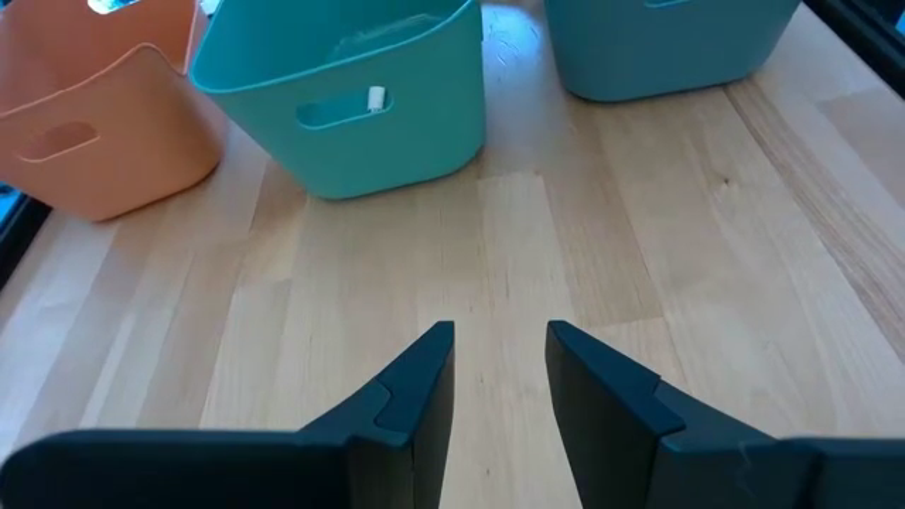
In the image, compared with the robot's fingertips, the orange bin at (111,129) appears higher.
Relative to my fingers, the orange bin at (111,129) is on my left.
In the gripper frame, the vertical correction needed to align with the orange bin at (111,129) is 3.1 cm up.
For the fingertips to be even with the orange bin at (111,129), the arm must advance 26.3 cm.
